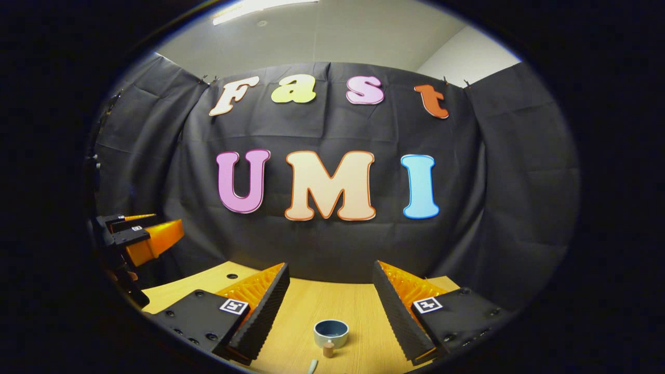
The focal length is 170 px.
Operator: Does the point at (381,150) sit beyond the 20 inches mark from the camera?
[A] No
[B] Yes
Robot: [B] Yes
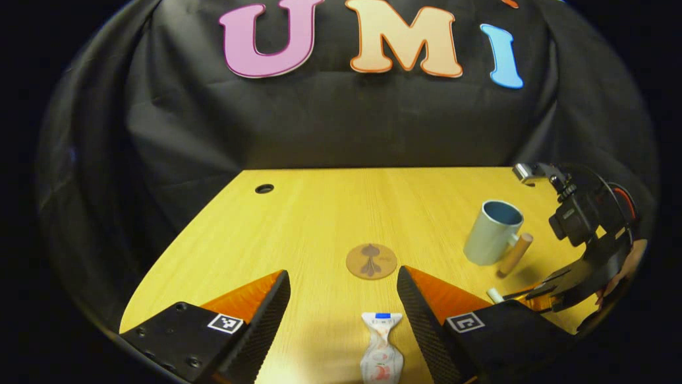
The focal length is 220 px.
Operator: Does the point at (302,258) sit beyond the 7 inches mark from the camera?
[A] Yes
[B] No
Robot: [A] Yes
